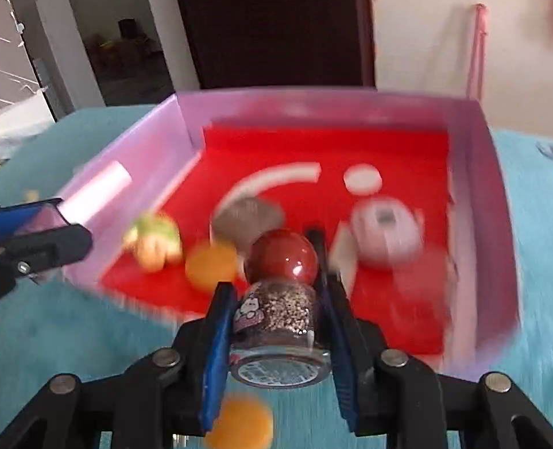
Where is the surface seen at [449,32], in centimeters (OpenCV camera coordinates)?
(57.8, -62.8, 93.7)

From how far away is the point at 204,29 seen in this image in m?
1.171

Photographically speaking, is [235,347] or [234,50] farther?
[234,50]

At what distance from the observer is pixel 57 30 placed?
168.5cm

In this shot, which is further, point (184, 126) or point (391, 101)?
point (184, 126)

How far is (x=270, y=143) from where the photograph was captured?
0.343m

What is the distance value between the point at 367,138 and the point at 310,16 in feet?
2.446

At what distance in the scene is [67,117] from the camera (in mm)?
615

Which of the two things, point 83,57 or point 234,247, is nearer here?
point 234,247

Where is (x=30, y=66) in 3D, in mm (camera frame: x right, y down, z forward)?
(-578, -359, 614)

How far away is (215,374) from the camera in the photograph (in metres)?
0.078

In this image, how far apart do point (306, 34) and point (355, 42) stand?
16.2 centimetres

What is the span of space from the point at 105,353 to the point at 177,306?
0.209 feet

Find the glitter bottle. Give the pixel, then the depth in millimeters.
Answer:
[277, 315], 102 millimeters

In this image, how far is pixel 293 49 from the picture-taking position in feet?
3.223

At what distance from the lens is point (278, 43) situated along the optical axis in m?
0.999

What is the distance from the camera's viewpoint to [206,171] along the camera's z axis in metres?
0.352

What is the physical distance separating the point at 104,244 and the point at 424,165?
0.295m
